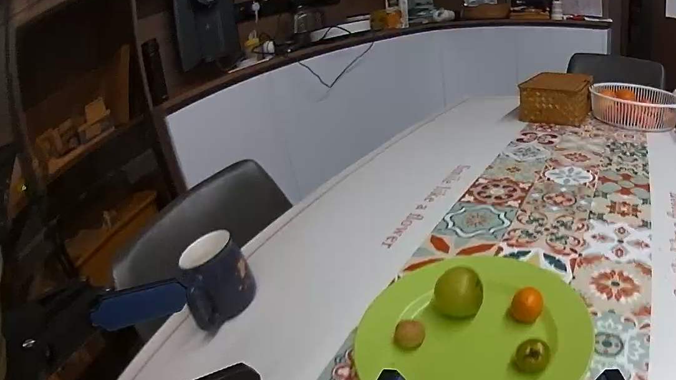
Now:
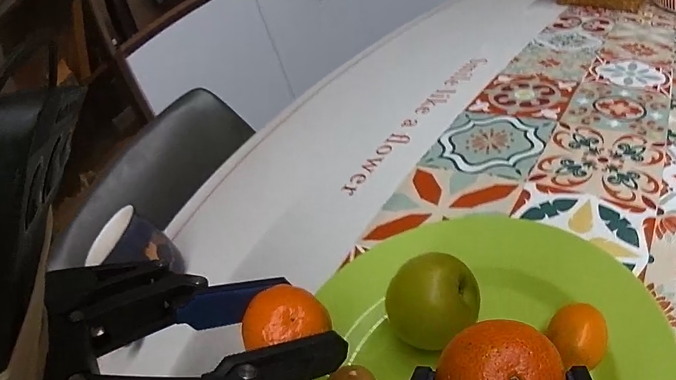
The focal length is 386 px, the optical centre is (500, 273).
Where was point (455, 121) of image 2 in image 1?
[452, 207]
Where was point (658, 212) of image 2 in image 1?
[579, 255]
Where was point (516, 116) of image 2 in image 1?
[492, 205]
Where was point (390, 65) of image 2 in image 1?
[398, 166]
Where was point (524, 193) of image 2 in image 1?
[499, 248]
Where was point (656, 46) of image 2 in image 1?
[590, 153]
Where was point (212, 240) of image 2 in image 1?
[278, 270]
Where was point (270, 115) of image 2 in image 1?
hidden
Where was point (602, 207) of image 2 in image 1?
[545, 254]
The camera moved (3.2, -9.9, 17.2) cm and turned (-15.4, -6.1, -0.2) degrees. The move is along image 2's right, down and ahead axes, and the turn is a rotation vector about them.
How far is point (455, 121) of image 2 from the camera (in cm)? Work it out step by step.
Match in image 1: (452, 207)
Lens distortion: too large to triangulate
Estimated depth ≈ 35.2 cm
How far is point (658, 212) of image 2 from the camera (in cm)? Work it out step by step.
Match in image 1: (579, 255)
Lens distortion: too large to triangulate
Estimated depth ≈ 25.3 cm
